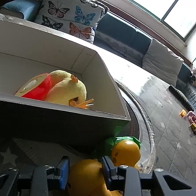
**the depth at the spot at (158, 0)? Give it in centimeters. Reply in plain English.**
The spot at (158, 0) sits 226.0cm from the camera.

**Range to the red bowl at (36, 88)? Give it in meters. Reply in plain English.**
The red bowl at (36, 88) sits 0.186m from the camera.

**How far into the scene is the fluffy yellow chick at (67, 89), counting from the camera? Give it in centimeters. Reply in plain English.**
The fluffy yellow chick at (67, 89) lies at roughly 21.3cm from the camera.

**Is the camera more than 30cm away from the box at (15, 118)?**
nope

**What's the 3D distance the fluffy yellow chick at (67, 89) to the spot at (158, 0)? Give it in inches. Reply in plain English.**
The direct distance between the fluffy yellow chick at (67, 89) and the spot at (158, 0) works out to 112.2in.

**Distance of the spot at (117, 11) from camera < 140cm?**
nope

